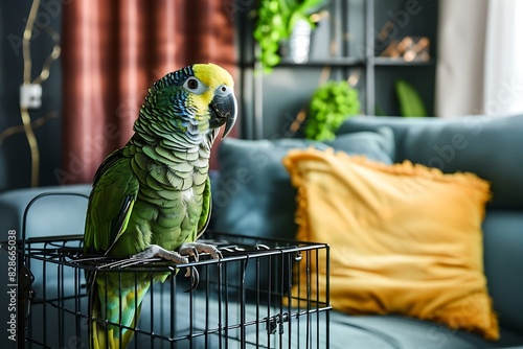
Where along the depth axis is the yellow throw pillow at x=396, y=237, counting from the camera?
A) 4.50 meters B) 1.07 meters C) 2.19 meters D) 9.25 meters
C) 2.19 meters
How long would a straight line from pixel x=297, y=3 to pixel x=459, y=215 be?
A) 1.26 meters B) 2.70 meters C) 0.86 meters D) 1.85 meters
A) 1.26 meters
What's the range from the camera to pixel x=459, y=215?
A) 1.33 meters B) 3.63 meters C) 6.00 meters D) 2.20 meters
D) 2.20 meters
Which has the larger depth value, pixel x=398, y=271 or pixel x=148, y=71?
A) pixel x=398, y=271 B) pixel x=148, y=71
B) pixel x=148, y=71
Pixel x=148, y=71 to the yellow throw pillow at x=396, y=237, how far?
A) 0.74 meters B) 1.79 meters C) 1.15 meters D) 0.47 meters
C) 1.15 meters
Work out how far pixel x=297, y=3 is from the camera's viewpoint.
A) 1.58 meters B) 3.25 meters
B) 3.25 meters
